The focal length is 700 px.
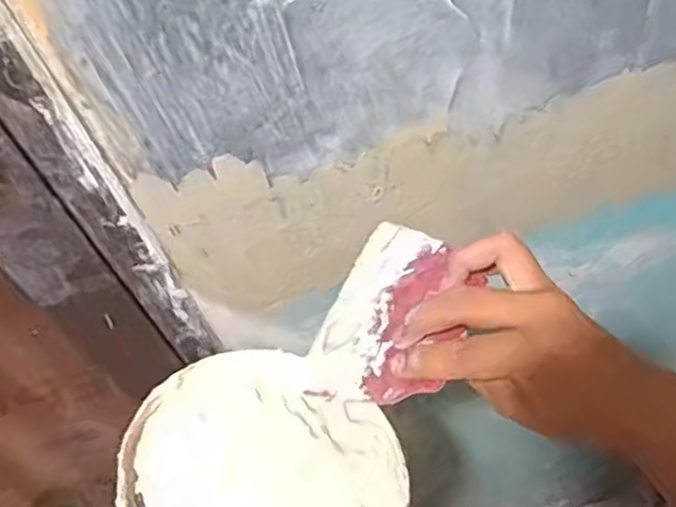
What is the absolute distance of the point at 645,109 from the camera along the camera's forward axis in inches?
21.26

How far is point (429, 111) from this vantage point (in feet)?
1.639

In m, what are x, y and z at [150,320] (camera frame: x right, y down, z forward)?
(-0.165, 0.060, 0.648)

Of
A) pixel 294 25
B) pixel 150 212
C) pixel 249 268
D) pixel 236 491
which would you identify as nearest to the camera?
pixel 236 491

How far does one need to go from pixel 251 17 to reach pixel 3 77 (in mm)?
145

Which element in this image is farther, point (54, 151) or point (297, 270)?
point (297, 270)

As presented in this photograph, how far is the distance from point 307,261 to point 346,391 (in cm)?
19.2

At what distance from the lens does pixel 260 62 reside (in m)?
0.444

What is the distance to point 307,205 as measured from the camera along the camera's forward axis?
1.810 feet

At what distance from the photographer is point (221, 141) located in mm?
486

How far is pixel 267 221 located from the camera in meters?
0.557

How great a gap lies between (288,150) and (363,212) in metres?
0.094

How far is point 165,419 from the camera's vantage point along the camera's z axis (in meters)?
0.398

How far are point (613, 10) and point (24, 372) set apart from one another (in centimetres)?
100.2

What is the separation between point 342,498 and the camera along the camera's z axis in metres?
0.389

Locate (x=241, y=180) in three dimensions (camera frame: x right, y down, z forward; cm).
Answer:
(-6.8, -5.3, 51.9)

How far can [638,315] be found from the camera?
88.2cm

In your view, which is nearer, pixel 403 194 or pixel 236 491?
pixel 236 491

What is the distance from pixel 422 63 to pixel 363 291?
0.158m

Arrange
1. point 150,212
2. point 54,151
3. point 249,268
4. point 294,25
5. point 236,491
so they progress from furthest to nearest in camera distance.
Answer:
point 249,268 → point 150,212 → point 54,151 → point 294,25 → point 236,491

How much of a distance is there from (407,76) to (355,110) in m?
0.044

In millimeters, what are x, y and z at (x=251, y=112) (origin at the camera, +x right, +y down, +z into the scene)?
(-56, -94, 472)
